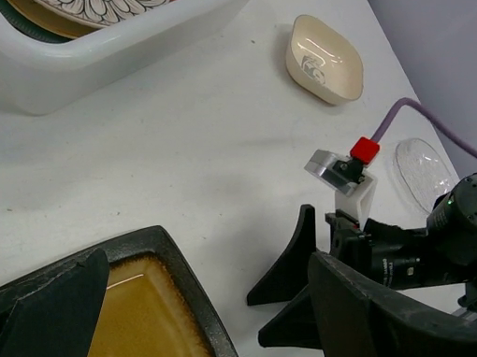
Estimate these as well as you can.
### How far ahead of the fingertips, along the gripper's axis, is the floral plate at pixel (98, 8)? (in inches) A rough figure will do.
12 in.

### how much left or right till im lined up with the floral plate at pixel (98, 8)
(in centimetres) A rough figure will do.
Left 12 cm.

